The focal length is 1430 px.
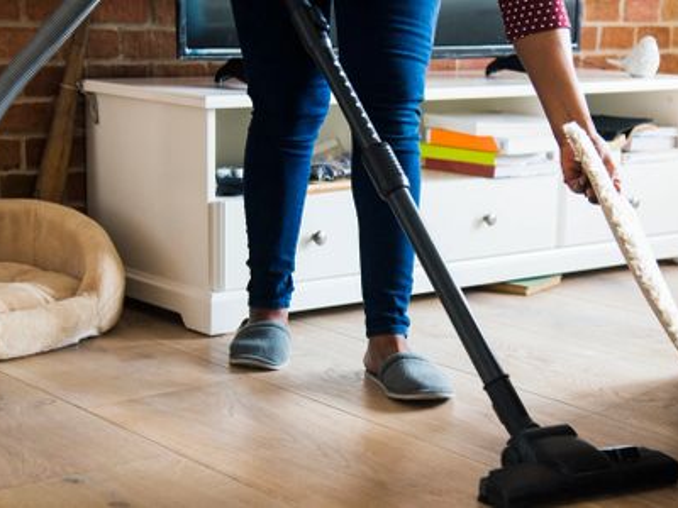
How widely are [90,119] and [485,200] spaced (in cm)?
79

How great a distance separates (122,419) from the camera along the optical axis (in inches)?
75.8

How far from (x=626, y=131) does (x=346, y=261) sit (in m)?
0.84

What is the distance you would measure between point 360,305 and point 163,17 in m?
0.71

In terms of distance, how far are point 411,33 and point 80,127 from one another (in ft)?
3.40

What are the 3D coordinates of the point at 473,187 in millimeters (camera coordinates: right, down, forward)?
(268, -133, 2831)

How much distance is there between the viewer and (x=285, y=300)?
2.23m

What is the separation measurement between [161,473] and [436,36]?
155 cm

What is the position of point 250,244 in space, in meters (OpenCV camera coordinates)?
(-0.14, -0.01, 2.18)

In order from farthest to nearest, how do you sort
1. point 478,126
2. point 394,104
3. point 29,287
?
point 478,126
point 29,287
point 394,104

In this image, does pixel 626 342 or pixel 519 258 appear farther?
pixel 519 258

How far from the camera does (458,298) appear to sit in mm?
1545

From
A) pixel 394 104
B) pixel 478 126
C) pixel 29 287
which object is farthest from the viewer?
pixel 478 126

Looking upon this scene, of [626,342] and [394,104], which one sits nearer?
[394,104]

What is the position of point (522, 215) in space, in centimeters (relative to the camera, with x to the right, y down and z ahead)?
(38, -8, 293)

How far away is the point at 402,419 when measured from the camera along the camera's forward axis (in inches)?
76.1

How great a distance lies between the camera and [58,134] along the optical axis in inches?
107

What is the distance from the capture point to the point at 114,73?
2.81m

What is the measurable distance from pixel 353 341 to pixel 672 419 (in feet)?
2.09

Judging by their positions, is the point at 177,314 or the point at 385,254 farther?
the point at 177,314

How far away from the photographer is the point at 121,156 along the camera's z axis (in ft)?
8.84

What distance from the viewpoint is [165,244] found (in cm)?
259

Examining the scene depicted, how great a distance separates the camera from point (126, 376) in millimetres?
2161
